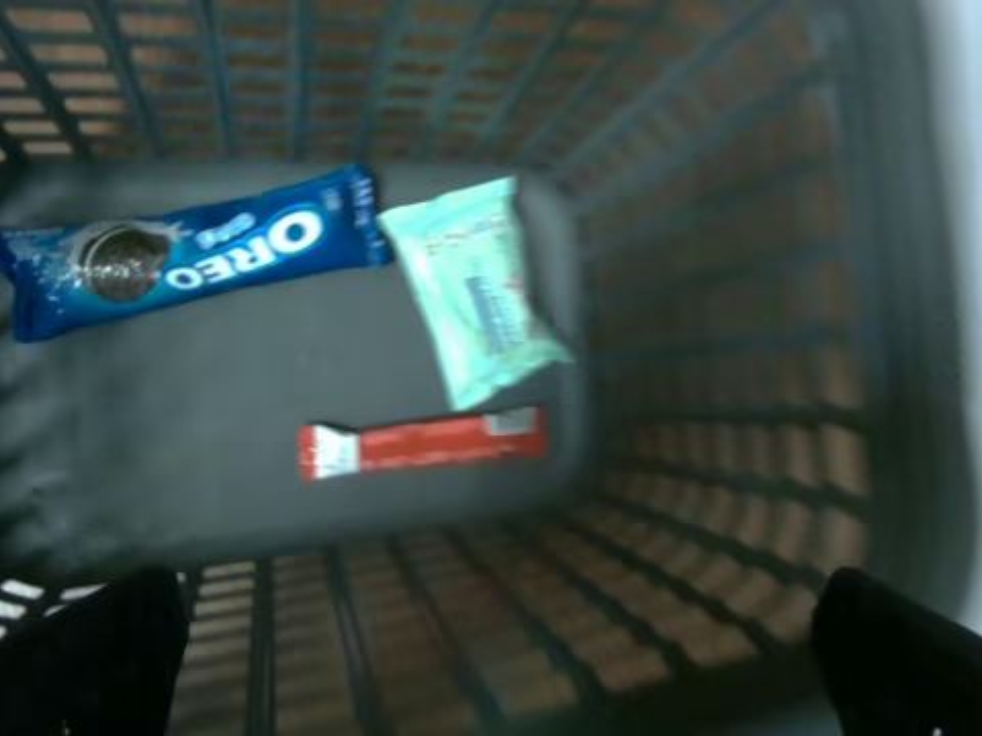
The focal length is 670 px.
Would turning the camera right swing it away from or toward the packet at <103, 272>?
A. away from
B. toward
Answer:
A
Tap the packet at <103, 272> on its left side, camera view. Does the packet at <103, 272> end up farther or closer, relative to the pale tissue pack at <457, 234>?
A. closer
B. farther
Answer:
A
